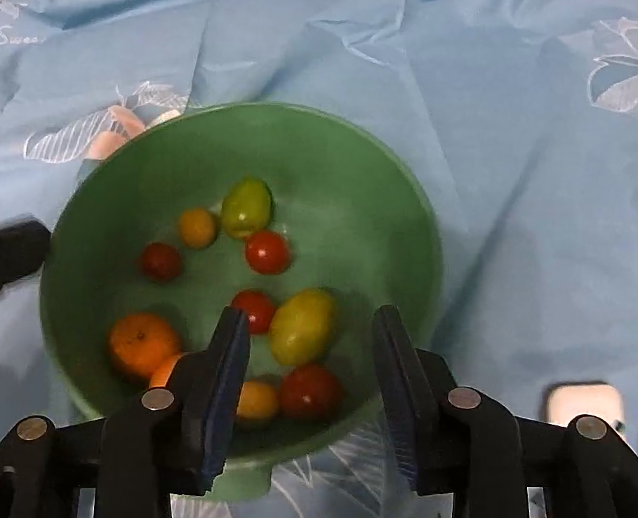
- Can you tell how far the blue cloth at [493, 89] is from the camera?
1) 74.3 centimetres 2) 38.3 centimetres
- 2
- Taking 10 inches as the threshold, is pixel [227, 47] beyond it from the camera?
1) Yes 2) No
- 1
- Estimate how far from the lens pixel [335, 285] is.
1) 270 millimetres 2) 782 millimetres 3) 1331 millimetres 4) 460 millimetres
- 1
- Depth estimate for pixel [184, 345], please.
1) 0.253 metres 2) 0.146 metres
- 1
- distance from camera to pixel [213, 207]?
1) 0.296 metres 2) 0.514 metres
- 1
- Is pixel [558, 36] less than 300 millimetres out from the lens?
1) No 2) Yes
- 1
